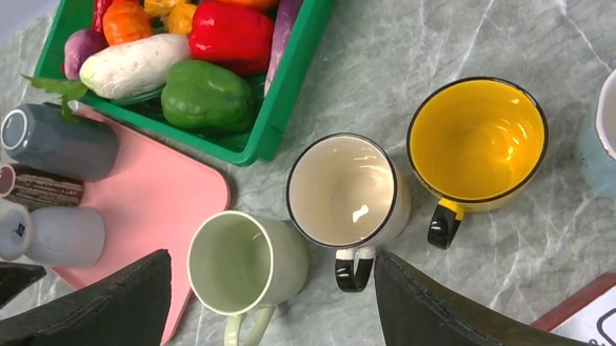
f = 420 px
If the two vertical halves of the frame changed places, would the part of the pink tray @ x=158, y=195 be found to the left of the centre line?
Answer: no
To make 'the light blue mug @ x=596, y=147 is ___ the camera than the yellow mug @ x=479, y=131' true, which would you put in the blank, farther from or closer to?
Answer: closer to
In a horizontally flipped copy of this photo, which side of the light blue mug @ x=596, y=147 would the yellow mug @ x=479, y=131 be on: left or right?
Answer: right
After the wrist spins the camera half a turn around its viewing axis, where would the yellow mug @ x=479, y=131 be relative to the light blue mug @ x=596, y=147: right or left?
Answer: right
